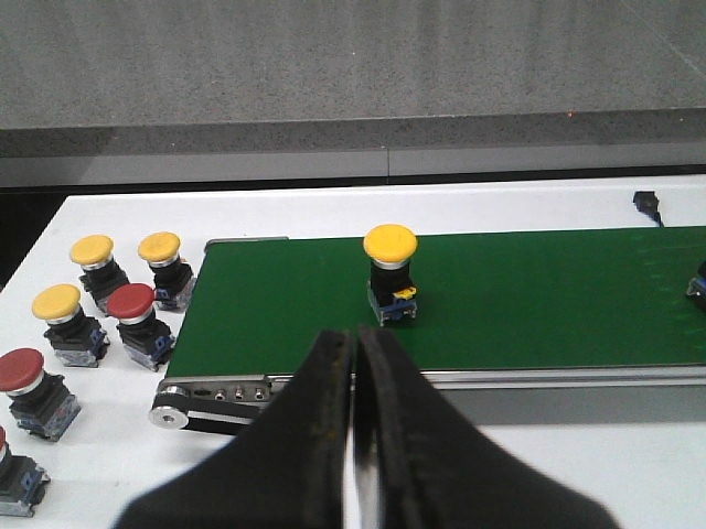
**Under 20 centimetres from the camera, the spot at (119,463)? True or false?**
False.

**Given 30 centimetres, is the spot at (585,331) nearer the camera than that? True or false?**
False.

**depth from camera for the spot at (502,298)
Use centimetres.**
43.6 centimetres.

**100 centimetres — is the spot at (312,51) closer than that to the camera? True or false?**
True.

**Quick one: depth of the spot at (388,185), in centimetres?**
68.3 centimetres.

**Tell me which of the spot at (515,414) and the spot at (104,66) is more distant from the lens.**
The spot at (104,66).

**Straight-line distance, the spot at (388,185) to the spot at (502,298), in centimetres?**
28.3 centimetres.

